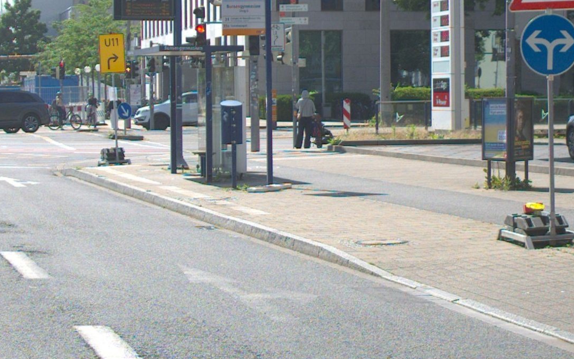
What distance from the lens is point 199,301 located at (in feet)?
46.7

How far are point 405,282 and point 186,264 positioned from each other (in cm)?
258

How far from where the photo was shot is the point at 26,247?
1937 centimetres

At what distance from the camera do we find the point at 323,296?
14.8 meters

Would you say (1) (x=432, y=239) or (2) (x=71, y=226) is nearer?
(1) (x=432, y=239)

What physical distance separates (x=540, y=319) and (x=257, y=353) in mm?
2725

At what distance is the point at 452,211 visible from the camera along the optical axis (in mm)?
23085

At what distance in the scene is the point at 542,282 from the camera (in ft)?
50.5

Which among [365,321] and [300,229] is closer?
[365,321]

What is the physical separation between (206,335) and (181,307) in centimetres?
161

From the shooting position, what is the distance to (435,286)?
51.2ft

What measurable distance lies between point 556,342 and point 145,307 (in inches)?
132

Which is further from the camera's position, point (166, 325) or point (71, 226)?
point (71, 226)

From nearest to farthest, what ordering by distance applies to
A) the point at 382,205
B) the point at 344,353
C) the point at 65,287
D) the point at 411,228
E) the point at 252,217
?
1. the point at 344,353
2. the point at 65,287
3. the point at 411,228
4. the point at 252,217
5. the point at 382,205

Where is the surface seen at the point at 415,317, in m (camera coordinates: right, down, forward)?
(0.95, 1.00, 13.47)

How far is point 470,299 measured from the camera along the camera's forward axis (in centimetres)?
1462

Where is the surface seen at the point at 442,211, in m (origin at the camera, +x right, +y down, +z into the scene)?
(1.95, 0.41, 22.99)

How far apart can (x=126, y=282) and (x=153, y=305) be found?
186 cm

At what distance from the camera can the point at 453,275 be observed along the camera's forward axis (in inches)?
641

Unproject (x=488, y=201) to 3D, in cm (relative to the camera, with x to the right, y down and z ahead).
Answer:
(271, 29, 2466)

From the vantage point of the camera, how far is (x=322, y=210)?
79.1ft

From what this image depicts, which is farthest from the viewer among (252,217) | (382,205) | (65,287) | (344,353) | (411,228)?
(382,205)

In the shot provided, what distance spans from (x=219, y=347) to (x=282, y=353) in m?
0.46
